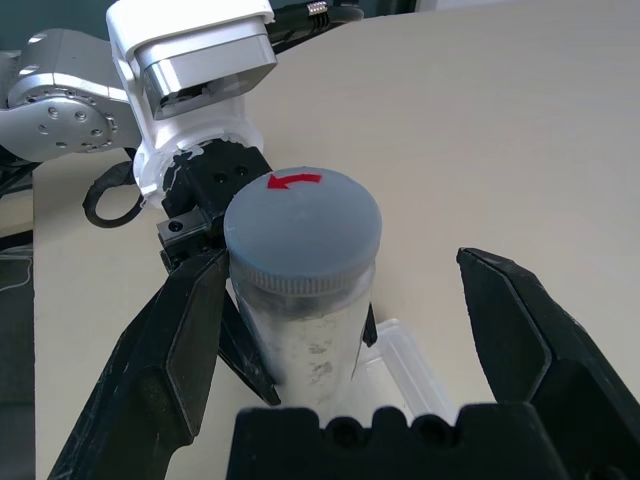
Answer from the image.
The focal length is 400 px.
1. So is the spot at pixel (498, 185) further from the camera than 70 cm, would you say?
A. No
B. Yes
A.
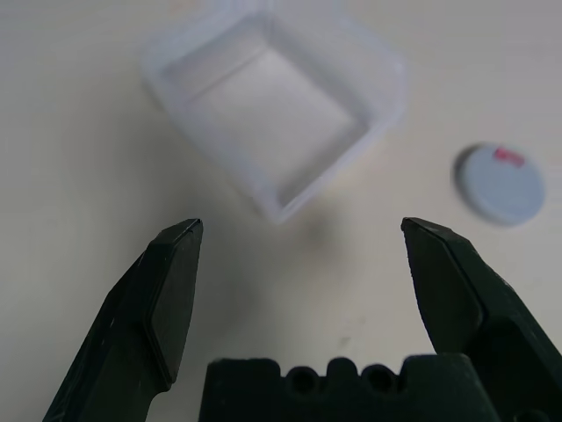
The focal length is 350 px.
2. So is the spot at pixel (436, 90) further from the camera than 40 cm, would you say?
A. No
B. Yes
A.
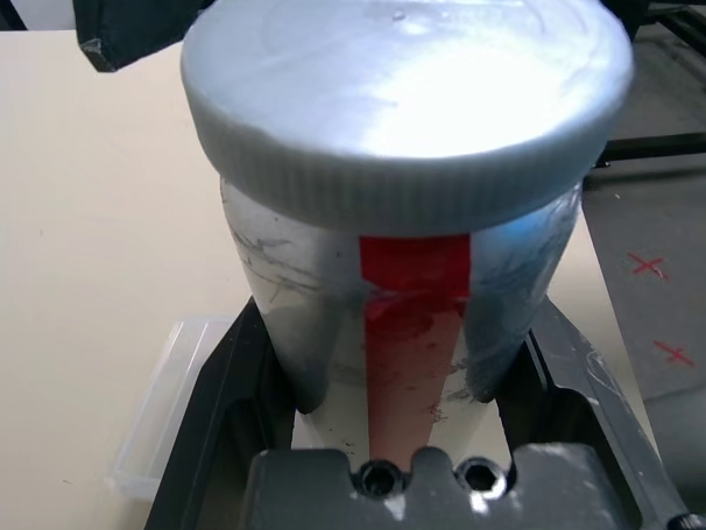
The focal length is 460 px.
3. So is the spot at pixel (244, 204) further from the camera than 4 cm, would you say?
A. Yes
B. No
A.
